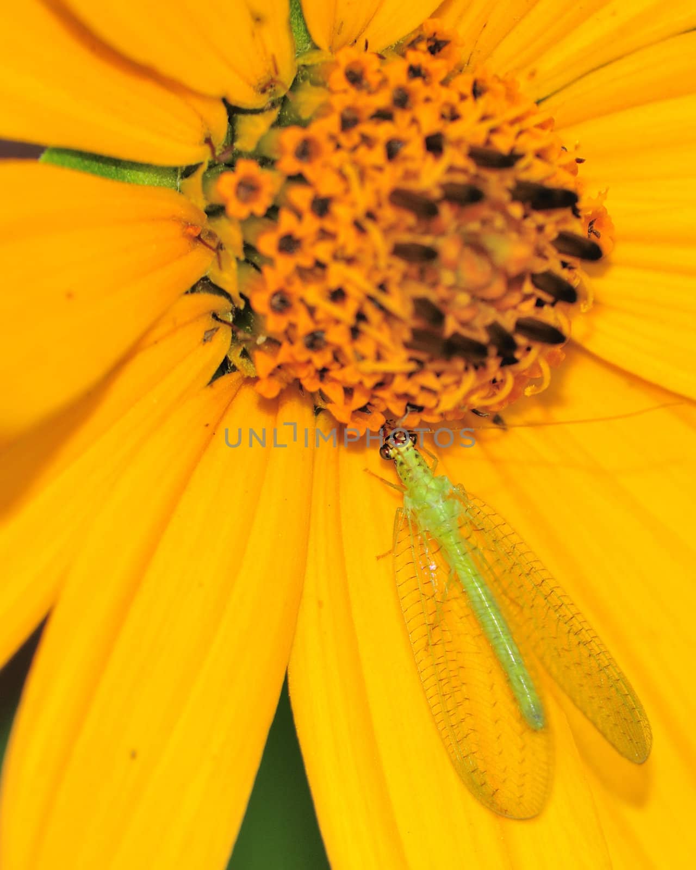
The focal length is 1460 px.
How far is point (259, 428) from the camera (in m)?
0.052
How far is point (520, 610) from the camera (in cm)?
6.1
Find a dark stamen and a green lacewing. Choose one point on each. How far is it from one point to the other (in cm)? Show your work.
Dark stamen: at (543, 196), depth ≈ 5.1 cm
Green lacewing: at (495, 640), depth ≈ 5.7 cm
Gap across the image ≈ 1.6 cm
Depth gap = 5.7 - 5.1 = 0.6 cm
Total distance = √(gap across the image² + depth gap²) = √(1.6² + 0.6²) = 1.7 cm
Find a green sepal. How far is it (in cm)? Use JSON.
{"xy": [112, 167], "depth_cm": 4.8}
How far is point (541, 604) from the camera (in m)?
0.059
